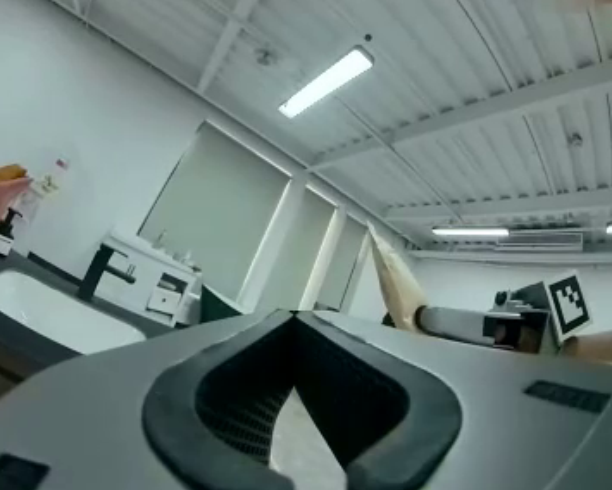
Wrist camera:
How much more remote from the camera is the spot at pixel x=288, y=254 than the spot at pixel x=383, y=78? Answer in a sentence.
Compared with the spot at pixel x=383, y=78, the spot at pixel x=288, y=254 is farther from the lens by 7.0 feet.
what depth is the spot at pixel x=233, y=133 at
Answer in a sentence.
The depth at the spot at pixel x=233, y=133 is 11.1 feet.
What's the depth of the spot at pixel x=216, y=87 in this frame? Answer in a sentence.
The camera is separated from the spot at pixel x=216, y=87 by 9.4 feet.
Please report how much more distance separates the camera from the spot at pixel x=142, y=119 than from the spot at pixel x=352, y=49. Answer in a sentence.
How much farther the spot at pixel x=142, y=119 is than the spot at pixel x=352, y=49 from the camera: 4.0 feet.
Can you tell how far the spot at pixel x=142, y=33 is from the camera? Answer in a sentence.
The depth of the spot at pixel x=142, y=33 is 7.2 feet.
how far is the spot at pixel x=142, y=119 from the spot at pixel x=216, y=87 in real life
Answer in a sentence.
The 3D distance between the spot at pixel x=216, y=87 and the spot at pixel x=142, y=119 comes to 3.5 feet.
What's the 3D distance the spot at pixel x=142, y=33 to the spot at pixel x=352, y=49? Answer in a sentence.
The real-world distance between the spot at pixel x=142, y=33 and the spot at pixel x=352, y=49 is approximately 9.3 feet.
